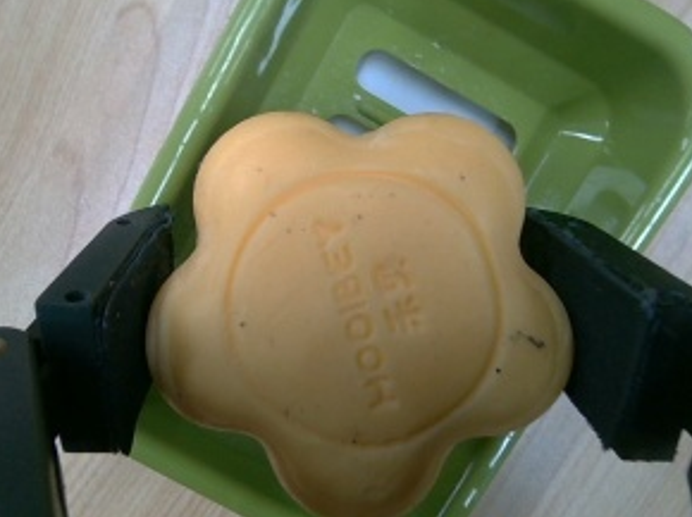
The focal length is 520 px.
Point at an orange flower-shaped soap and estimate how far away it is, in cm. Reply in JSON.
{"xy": [359, 334], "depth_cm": 6.4}
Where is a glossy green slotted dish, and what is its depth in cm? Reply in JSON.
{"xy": [504, 20], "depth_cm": 11.0}
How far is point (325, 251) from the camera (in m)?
0.06
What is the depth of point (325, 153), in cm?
6.7
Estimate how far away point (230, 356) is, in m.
0.07
